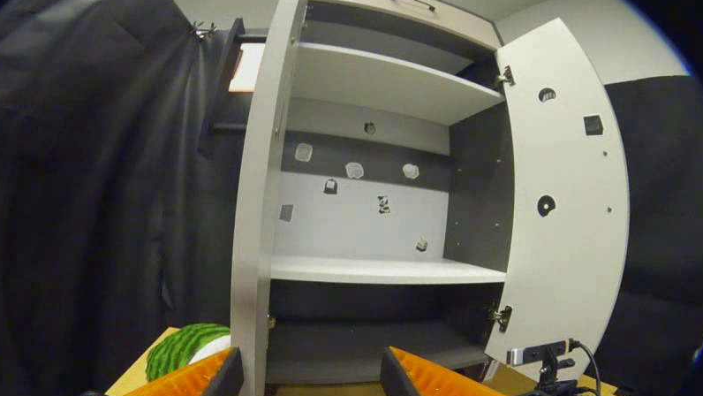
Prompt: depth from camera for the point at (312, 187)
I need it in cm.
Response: 68.0 cm

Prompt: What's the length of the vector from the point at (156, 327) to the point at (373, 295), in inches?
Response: 30.7 in

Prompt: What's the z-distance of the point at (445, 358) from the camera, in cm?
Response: 43.5 cm

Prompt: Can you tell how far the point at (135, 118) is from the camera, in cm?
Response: 63.7 cm

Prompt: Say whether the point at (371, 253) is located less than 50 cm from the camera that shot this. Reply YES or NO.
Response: NO

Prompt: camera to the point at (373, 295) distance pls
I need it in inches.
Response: 26.1 in

